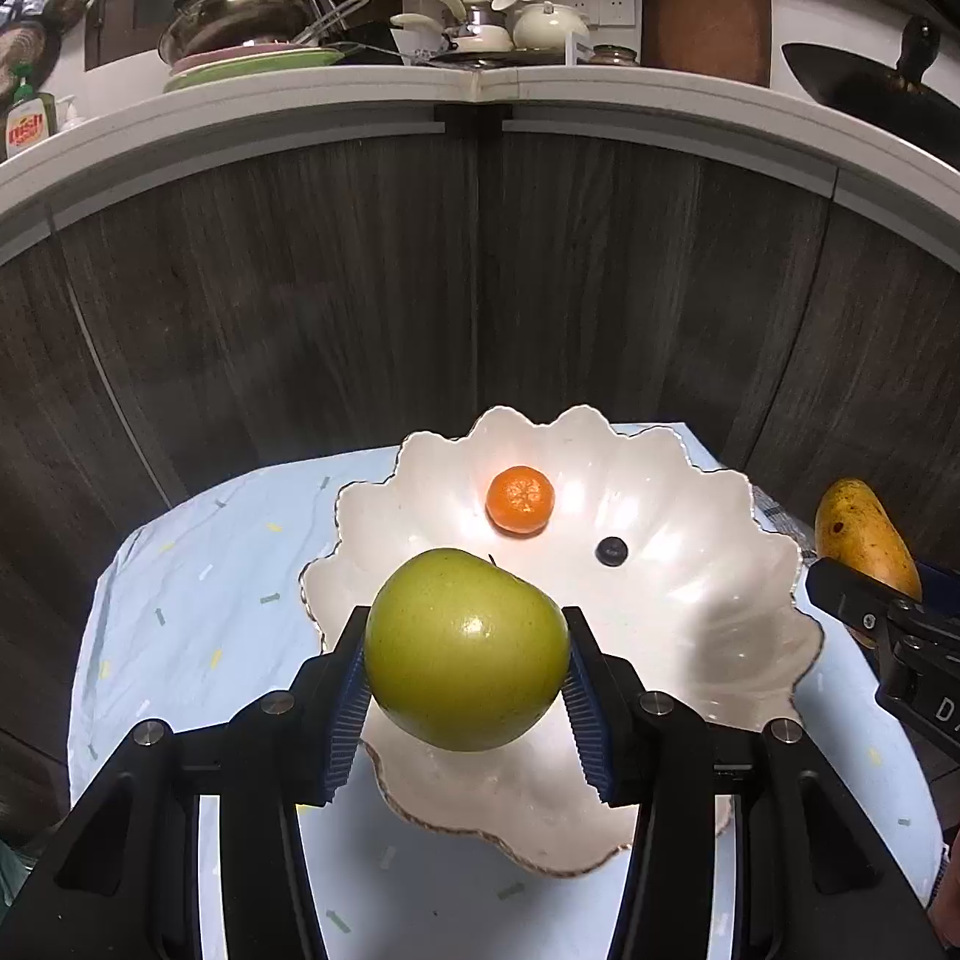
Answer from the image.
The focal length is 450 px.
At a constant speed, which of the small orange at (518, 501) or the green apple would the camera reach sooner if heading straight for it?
The green apple.
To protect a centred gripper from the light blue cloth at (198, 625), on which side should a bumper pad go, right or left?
Left.
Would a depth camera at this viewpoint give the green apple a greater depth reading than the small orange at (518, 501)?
No.
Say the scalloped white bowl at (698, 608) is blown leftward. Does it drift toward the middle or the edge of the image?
The middle.
